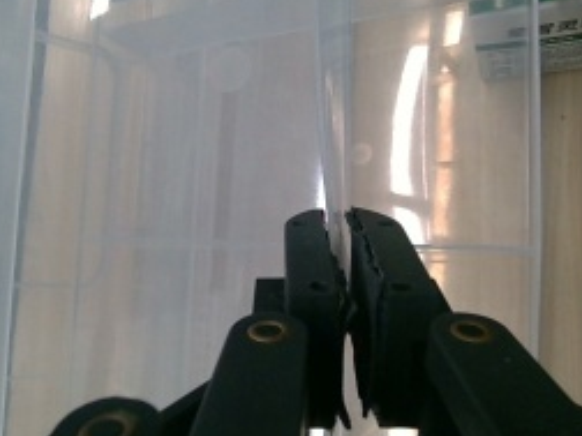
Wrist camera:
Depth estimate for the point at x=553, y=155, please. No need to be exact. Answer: The camera is 26 centimeters from the point at x=553, y=155.
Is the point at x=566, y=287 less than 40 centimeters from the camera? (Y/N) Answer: Y
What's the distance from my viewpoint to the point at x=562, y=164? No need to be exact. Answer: It's roughly 26 centimeters from the lens.
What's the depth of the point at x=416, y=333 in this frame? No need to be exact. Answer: Maybe 8 centimeters.
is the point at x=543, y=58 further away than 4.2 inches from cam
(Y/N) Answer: Y
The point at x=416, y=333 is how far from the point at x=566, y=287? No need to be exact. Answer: It's about 21 centimeters.
